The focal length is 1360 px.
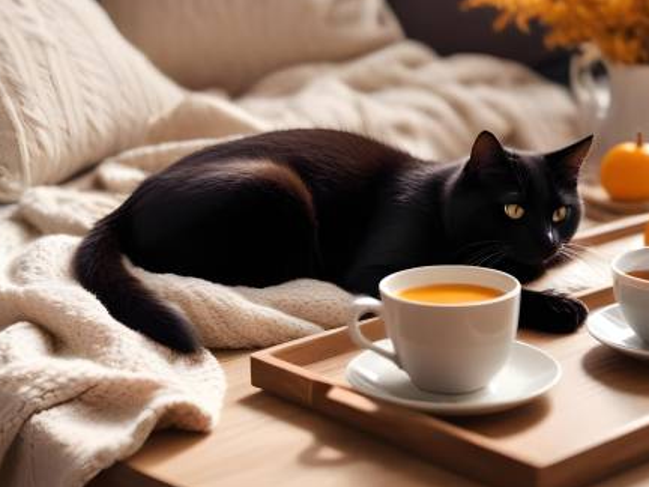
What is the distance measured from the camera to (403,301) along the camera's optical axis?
109 centimetres

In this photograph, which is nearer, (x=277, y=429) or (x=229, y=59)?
(x=277, y=429)

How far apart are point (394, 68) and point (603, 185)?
745 millimetres

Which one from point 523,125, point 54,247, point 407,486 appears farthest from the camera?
point 523,125

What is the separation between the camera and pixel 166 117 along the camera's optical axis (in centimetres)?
212

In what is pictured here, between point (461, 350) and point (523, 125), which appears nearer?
point (461, 350)

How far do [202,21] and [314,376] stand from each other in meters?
1.42

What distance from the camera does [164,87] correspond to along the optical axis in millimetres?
2244

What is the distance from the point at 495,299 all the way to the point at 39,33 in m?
1.18

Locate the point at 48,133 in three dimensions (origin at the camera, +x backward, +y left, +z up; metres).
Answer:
(-1.98, 0.40, 0.16)

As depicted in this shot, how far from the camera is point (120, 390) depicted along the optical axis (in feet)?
3.84

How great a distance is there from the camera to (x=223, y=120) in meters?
2.08

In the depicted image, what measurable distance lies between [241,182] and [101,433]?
0.40m

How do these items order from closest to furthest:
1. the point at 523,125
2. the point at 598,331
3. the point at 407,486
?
the point at 407,486
the point at 598,331
the point at 523,125

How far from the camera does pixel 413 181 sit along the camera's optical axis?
1.51 m

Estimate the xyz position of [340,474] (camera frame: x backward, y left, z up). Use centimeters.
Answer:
(-105, -1, -18)

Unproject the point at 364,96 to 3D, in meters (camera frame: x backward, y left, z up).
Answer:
(-2.35, -0.07, 0.25)

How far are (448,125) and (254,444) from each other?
124 centimetres

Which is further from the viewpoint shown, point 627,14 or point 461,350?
point 627,14

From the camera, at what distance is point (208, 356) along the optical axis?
1293 mm

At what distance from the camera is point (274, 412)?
1180mm

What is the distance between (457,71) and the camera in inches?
97.3

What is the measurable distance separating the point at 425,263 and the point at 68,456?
0.49m
